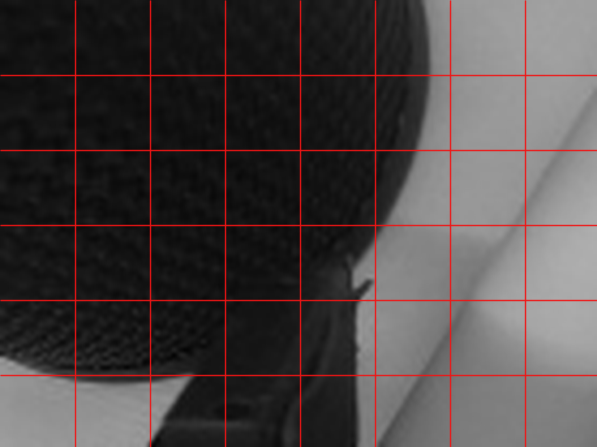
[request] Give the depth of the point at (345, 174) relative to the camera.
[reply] 113 millimetres
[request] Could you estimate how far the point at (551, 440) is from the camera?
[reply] 89 millimetres
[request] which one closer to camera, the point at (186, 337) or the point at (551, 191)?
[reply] the point at (551, 191)
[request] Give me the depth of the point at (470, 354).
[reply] 94 millimetres
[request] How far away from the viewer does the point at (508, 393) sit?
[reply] 90 millimetres
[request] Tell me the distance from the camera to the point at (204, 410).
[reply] 70 millimetres
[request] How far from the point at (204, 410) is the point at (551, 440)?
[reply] 38 millimetres
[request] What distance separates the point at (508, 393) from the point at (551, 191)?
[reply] 21 millimetres
